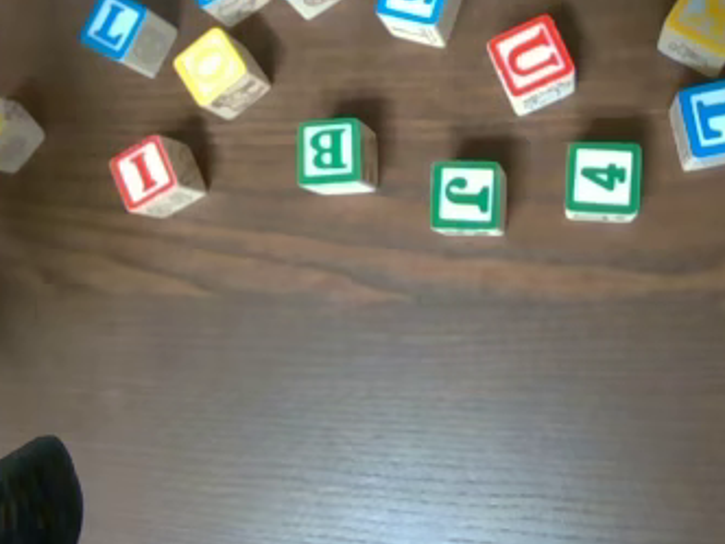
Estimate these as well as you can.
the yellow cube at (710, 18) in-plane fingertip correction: right: 12.2cm / up: 2.5cm
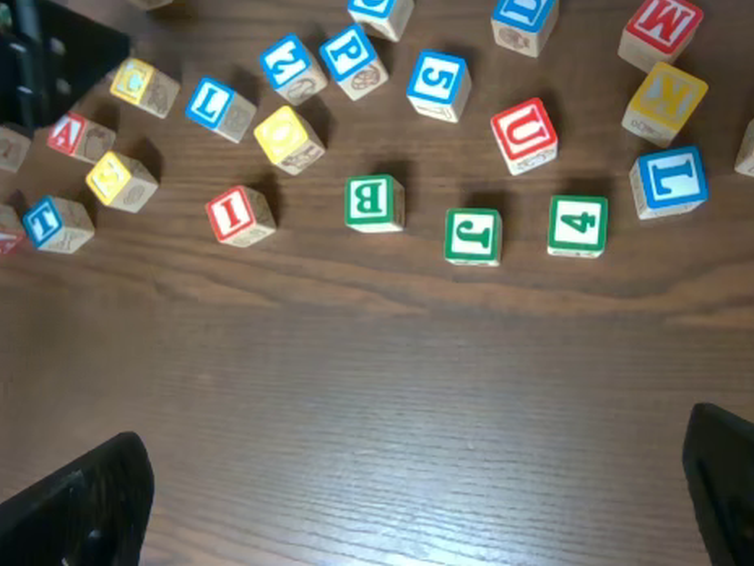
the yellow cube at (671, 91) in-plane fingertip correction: right: 14.4cm / up: 4.2cm
